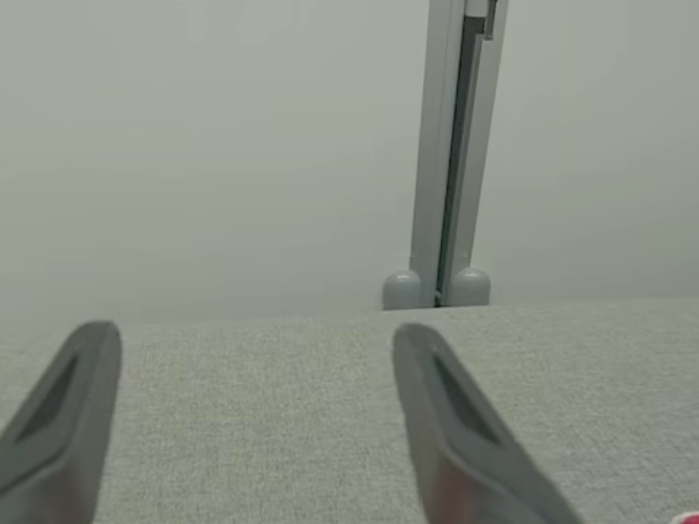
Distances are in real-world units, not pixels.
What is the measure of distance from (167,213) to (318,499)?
459 mm

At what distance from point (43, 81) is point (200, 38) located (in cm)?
14.6

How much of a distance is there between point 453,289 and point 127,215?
340 millimetres

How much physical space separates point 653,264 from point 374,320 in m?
0.454

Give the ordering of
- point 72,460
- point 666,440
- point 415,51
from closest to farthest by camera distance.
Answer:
1. point 72,460
2. point 666,440
3. point 415,51

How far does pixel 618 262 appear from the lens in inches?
30.15

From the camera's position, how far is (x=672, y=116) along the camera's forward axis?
698 mm

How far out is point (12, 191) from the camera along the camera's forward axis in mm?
658

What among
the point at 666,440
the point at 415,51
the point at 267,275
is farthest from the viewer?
the point at 267,275

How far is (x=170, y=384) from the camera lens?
35.9 centimetres

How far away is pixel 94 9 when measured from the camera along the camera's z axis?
0.596m

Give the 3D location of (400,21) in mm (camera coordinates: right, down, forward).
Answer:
(42, -206, 632)

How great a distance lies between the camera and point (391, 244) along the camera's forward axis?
72.8cm

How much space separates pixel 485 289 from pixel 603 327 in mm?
341

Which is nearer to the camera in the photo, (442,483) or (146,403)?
(442,483)

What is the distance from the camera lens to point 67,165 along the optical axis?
0.653m

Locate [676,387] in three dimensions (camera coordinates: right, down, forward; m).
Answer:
(0.157, 0.062, 0.358)

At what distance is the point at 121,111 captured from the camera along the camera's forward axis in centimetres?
63.6

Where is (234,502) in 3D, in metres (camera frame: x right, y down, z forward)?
(-0.047, 0.097, 0.279)

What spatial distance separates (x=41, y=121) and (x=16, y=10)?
97 millimetres

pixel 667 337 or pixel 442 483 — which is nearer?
pixel 442 483

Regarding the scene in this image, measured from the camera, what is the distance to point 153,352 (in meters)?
0.390
